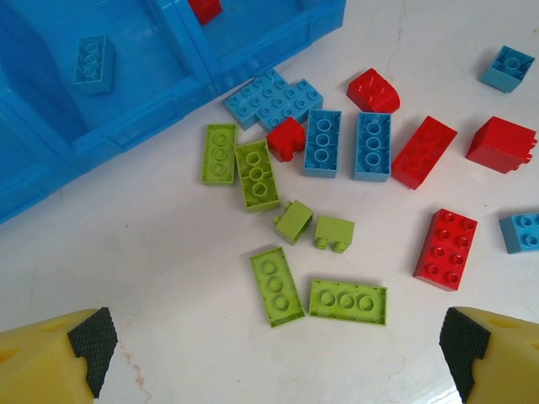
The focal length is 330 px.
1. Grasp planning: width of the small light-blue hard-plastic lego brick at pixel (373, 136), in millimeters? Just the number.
30
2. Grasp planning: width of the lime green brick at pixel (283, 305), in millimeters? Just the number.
30
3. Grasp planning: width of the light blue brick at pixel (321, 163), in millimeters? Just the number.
31
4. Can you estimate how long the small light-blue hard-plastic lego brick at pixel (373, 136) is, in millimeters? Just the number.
67
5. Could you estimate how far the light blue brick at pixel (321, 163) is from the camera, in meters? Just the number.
0.311
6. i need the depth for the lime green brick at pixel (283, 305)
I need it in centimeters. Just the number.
28.7
